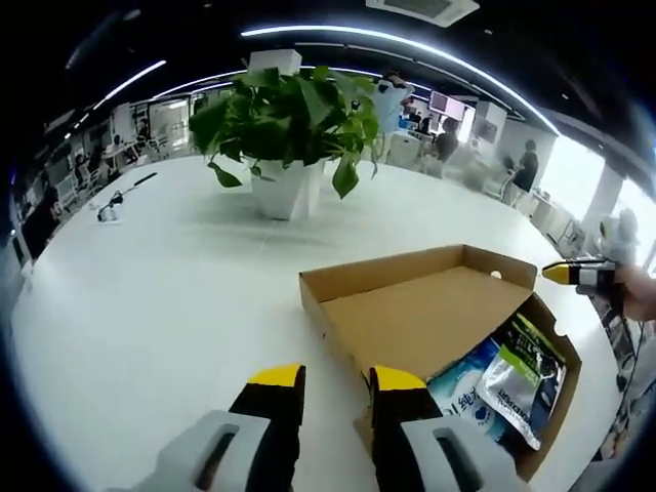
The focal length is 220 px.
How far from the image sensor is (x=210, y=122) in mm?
195

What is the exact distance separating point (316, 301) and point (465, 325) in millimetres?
147

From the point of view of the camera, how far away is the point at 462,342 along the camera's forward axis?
15.7 centimetres

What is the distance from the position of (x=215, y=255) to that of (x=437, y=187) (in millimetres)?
770

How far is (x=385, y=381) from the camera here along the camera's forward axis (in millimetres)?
87

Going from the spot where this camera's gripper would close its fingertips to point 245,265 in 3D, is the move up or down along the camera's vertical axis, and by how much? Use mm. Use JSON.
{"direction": "up", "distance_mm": 49}

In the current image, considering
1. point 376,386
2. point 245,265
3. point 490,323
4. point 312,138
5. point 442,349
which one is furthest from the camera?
point 245,265

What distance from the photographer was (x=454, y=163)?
202.7cm

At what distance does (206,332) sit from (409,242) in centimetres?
37.5

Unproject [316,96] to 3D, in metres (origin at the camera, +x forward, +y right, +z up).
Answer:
(0.206, -0.026, 0.206)

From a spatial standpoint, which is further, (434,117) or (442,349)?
(434,117)

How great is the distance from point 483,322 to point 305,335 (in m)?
0.195

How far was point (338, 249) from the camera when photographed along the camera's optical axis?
14.12 inches

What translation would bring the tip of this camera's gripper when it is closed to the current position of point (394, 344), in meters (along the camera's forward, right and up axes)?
(0.044, 0.050, -0.016)

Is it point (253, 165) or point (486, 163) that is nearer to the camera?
point (253, 165)

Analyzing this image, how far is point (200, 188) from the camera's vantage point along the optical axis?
1.563ft

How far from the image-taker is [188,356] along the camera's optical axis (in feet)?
0.613

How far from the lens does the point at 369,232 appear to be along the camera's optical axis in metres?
0.410

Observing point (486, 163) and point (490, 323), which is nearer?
point (490, 323)

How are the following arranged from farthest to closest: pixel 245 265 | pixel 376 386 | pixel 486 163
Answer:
1. pixel 486 163
2. pixel 245 265
3. pixel 376 386

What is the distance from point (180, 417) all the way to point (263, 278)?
21.6 cm

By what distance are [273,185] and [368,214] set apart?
0.216 m

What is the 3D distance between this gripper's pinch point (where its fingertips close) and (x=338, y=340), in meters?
0.031

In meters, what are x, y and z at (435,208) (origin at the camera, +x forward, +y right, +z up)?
(0.560, 0.280, 0.161)

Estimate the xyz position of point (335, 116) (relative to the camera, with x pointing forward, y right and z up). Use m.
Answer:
(0.270, -0.002, 0.223)

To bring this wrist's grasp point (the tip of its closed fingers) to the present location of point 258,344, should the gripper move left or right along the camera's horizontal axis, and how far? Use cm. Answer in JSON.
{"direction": "left", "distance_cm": 8.5}

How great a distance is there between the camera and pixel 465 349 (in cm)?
14.9
